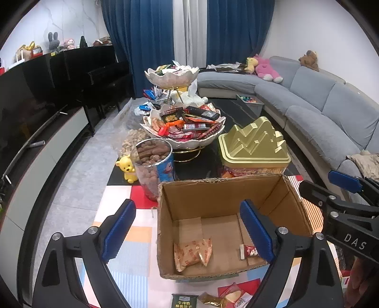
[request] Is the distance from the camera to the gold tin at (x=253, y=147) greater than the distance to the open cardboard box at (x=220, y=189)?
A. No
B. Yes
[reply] B
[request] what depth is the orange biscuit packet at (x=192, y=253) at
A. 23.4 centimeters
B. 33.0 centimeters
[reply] A
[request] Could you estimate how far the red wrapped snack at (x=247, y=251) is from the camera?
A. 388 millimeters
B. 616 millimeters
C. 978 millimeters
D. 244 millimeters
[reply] D
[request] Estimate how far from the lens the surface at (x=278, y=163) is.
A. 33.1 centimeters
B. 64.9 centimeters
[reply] A
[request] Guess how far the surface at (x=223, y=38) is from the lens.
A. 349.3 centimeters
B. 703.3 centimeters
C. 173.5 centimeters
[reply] C
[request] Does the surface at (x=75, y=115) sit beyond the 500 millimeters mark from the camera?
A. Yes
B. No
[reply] A
